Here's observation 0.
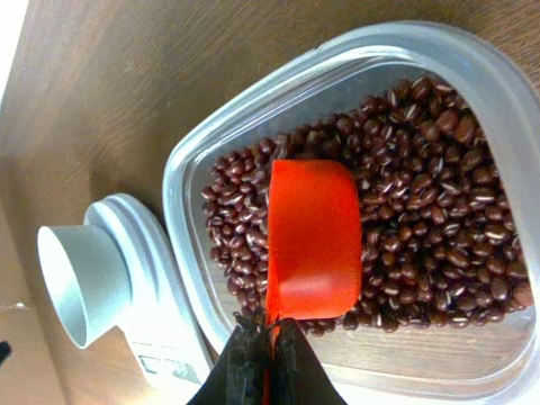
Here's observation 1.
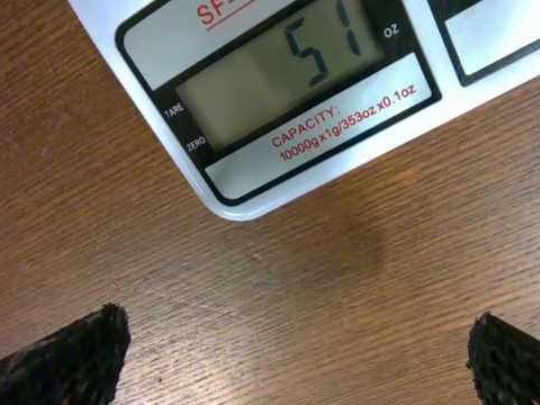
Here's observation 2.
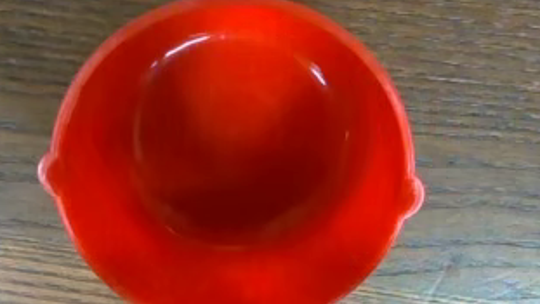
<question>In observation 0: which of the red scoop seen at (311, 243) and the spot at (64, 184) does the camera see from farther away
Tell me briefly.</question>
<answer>Farther: the spot at (64, 184)</answer>
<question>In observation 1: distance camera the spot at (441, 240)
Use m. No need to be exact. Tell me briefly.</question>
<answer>0.12 m from the camera.</answer>
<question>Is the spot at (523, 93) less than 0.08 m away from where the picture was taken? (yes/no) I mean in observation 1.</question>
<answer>No</answer>
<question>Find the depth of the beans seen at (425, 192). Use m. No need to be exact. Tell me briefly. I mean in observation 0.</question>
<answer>Close to 0.13 m.</answer>
